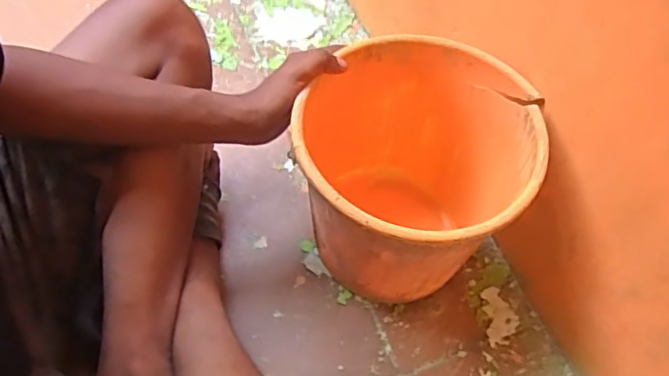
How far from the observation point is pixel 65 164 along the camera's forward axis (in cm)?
55.4

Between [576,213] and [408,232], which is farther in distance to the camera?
[576,213]

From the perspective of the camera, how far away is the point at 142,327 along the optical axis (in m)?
0.55

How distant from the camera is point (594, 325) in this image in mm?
608

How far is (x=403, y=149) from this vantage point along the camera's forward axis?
2.435ft

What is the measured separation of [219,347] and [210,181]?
214mm

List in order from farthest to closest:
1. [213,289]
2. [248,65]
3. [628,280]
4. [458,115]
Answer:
[248,65]
[458,115]
[213,289]
[628,280]

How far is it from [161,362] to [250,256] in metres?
0.20

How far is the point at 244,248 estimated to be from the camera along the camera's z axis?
728mm

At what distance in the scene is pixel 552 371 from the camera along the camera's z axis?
0.66 meters

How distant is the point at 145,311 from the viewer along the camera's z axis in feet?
1.81

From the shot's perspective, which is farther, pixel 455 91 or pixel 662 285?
pixel 455 91

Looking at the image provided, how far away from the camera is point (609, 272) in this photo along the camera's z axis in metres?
0.56

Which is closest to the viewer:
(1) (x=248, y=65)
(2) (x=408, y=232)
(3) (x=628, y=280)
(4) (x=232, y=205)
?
(2) (x=408, y=232)

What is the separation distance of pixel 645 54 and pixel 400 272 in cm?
28.8

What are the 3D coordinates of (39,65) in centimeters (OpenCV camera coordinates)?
(-25.8, -10.7, 50.3)

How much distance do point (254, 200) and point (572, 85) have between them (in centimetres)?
41.5

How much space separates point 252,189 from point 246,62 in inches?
8.92

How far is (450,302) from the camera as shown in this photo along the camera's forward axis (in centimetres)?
70.0

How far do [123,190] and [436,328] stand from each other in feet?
1.27

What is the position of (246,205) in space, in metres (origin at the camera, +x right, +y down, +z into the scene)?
(-0.117, 0.024, 0.762)

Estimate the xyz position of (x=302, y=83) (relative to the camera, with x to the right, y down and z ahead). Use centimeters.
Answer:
(-3.1, -10.1, 55.6)
